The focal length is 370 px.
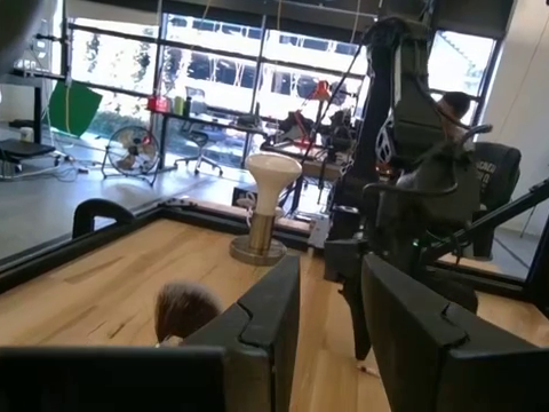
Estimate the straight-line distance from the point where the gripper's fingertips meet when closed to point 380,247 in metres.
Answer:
0.28

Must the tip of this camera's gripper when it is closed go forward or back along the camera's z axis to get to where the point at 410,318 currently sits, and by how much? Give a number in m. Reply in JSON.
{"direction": "back", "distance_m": 0.039}

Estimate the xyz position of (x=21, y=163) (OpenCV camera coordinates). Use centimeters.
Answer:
(-257.7, -43.7, 393.4)

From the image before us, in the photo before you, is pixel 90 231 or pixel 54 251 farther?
pixel 90 231

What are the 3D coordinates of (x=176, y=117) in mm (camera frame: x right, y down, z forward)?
(-1074, -980, 4181)

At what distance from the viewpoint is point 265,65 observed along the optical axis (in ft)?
12.90

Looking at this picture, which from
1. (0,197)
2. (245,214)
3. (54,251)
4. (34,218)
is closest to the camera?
(54,251)

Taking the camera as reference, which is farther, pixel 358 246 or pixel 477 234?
pixel 477 234

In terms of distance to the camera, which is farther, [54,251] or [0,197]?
[0,197]

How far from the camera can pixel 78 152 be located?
4348 millimetres

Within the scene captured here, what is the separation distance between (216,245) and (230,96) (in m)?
3.64

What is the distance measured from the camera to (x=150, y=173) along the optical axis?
4315 mm

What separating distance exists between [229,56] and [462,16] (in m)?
2.35

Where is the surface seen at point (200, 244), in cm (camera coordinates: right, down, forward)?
(-13.1, 6.9, 67.3)

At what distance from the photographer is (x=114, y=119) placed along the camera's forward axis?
4.37 m

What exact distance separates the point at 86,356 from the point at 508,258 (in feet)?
13.00

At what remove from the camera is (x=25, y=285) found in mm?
463

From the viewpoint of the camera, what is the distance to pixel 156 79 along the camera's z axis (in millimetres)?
4222

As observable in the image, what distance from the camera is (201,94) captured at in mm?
4151

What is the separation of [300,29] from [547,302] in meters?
3.75

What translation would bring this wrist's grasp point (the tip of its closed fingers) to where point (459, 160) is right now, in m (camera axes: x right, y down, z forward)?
(0.160, -0.064, 0.236)

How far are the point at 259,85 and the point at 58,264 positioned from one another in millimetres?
3739

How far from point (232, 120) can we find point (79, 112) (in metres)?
1.67

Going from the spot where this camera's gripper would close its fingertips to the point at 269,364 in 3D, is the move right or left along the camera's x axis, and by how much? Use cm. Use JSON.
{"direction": "left", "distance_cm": 1.8}

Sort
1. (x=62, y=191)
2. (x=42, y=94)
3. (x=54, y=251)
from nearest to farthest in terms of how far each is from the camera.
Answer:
(x=54, y=251)
(x=62, y=191)
(x=42, y=94)

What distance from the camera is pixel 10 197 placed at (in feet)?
10.49

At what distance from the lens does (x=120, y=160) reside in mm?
4230
